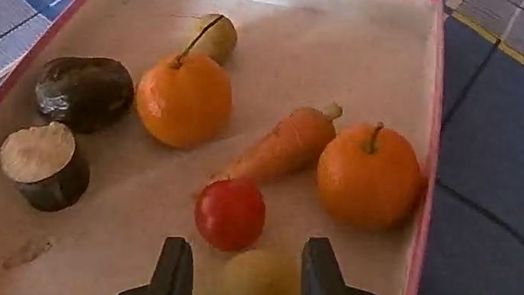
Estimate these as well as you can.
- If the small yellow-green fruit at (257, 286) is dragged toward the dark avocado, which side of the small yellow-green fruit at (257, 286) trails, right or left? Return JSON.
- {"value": "right"}
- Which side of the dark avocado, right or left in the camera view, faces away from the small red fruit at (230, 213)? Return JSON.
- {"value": "left"}
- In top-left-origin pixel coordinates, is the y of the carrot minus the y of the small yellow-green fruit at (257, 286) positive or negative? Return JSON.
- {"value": "negative"}
